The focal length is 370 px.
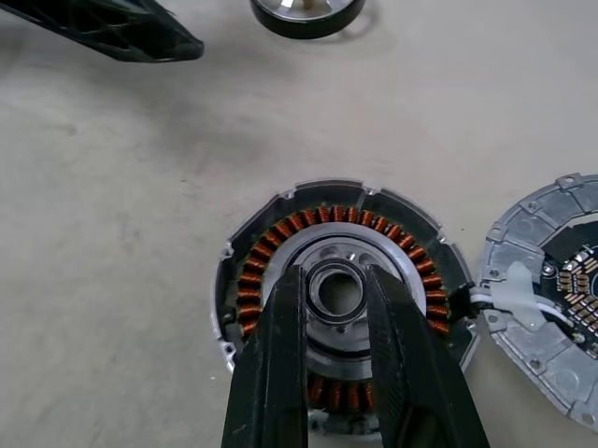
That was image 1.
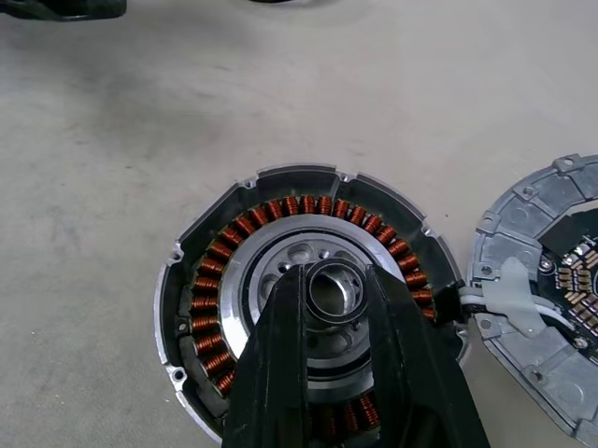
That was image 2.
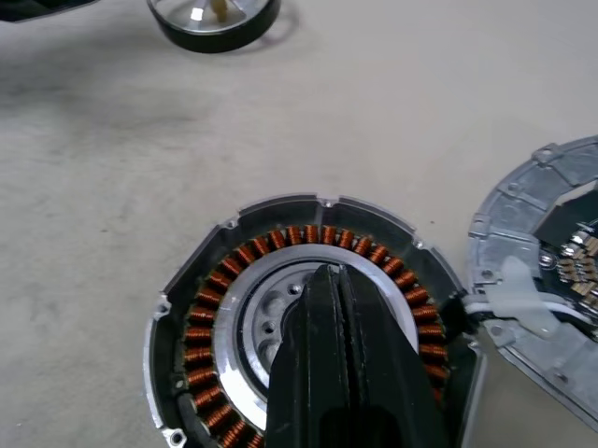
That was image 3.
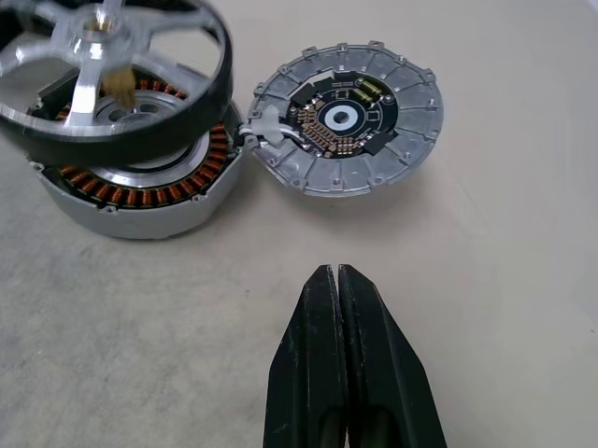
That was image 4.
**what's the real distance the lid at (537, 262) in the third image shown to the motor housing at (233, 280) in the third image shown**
~90 mm.

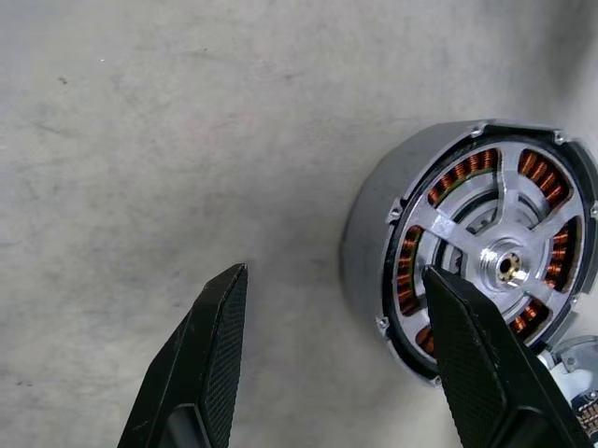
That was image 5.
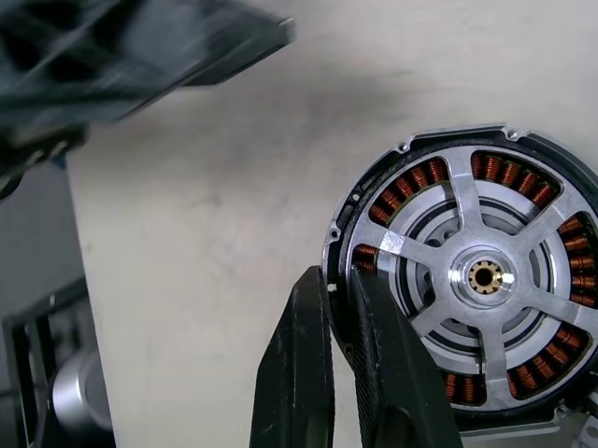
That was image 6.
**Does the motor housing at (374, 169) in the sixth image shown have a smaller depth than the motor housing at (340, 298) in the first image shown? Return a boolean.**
True

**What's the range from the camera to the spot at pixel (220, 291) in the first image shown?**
~123 mm.

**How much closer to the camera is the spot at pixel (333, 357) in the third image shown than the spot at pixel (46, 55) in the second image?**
108 mm.

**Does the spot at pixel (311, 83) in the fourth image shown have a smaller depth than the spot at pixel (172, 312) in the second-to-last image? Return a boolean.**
False

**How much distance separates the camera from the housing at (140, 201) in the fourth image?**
~148 mm.

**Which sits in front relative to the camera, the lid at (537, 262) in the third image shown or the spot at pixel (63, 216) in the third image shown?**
The lid at (537, 262) in the third image shown.

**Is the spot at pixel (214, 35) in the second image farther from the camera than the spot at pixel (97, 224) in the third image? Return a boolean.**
True

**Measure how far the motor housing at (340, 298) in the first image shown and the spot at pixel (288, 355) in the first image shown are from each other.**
~53 mm.

